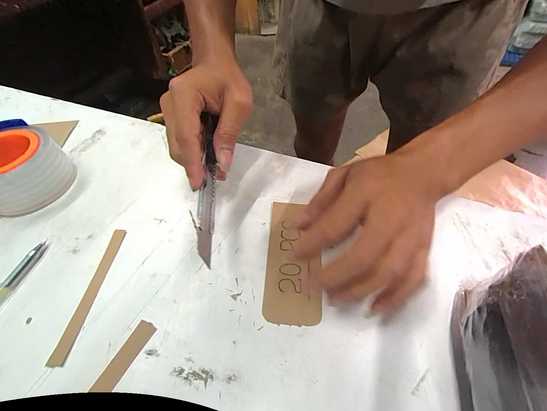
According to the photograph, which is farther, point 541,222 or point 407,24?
point 407,24

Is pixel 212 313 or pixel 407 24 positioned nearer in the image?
pixel 212 313

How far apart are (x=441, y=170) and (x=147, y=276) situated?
27.0 cm

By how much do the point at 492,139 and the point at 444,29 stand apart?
26.6cm

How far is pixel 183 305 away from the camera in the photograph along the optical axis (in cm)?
20.9

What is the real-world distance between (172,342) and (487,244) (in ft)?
0.917

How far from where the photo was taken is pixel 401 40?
1.275 feet

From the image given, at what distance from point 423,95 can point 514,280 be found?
382 millimetres

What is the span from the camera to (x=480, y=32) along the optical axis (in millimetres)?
355

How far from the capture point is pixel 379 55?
0.430 metres

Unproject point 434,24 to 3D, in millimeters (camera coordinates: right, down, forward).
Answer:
(233, -262, 363)

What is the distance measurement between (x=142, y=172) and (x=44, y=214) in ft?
0.358

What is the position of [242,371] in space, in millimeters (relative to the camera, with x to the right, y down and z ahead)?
(-22, 118, 178)

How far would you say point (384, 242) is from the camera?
0.537 ft

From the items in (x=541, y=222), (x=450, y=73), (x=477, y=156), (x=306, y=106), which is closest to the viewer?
(x=477, y=156)

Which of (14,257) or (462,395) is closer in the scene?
(462,395)

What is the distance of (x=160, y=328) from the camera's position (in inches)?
7.84

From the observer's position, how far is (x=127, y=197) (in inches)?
11.33

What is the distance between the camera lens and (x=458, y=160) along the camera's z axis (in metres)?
0.207

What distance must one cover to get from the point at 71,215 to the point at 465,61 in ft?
1.840

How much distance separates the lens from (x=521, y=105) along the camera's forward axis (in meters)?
0.195

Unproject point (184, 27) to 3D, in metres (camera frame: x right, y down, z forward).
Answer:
(-0.469, -0.934, 1.313)

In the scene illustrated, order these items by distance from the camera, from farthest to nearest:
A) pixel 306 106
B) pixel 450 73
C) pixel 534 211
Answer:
pixel 534 211 > pixel 306 106 > pixel 450 73
